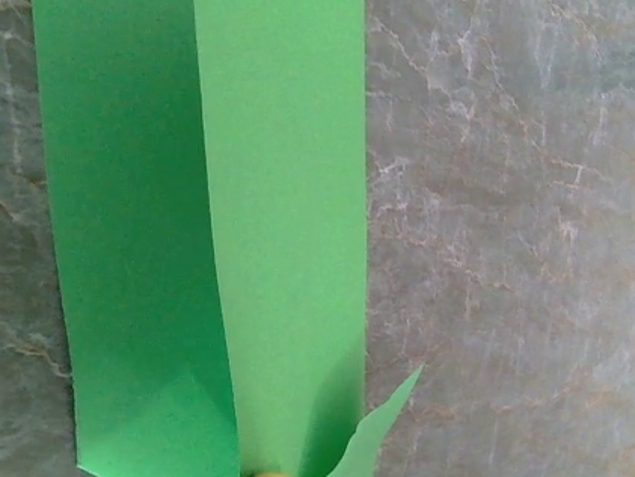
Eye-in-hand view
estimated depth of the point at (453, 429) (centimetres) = 24.3
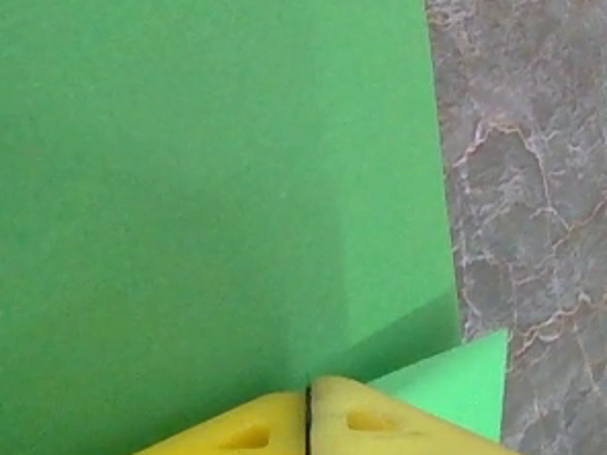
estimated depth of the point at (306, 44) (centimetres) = 9.9
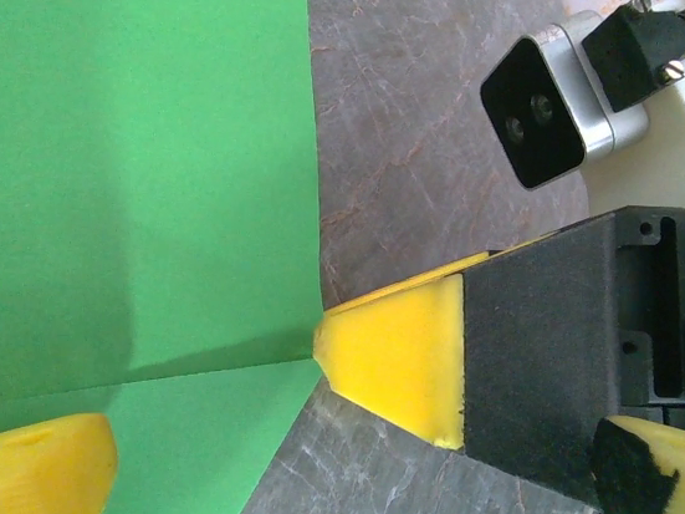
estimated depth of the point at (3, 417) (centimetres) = 8.9
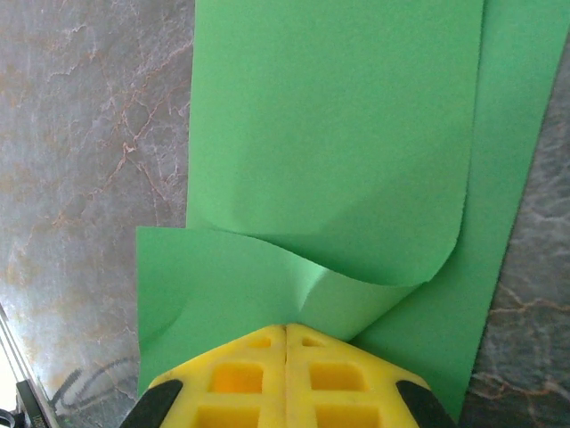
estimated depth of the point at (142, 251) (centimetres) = 14.3
